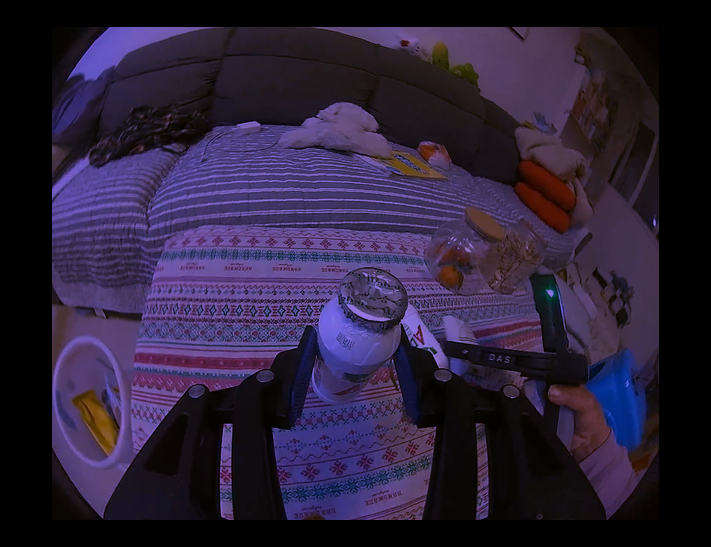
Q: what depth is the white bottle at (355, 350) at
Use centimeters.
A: 9.6 cm.
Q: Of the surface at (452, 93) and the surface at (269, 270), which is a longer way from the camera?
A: The surface at (452, 93).
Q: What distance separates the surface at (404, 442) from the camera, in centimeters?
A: 20.8 cm.
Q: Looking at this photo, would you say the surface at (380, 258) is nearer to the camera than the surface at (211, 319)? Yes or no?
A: No.
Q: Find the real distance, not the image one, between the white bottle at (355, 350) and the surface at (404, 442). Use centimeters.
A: 19.9 cm.
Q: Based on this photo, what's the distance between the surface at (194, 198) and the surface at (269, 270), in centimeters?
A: 20.3 cm.
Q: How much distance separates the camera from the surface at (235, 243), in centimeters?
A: 31.5 cm.
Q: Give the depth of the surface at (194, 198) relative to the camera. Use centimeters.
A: 31.9 cm.
